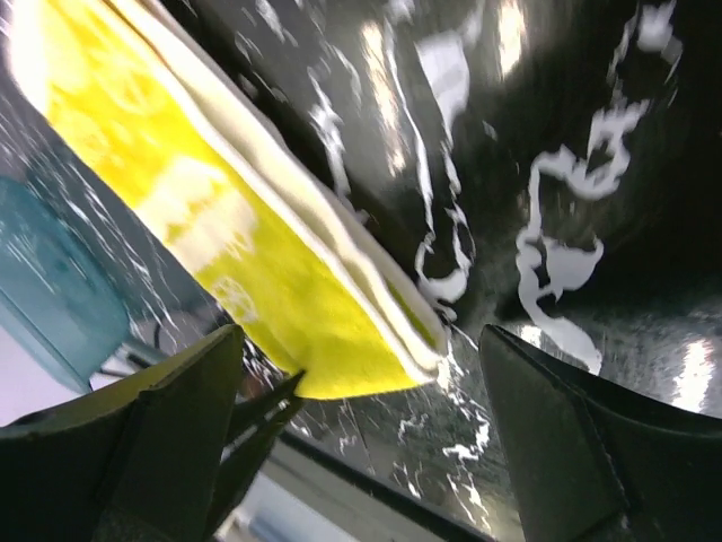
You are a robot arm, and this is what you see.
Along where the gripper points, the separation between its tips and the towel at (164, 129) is 8.0 centimetres.
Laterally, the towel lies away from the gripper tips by 8.0 centimetres to the left.
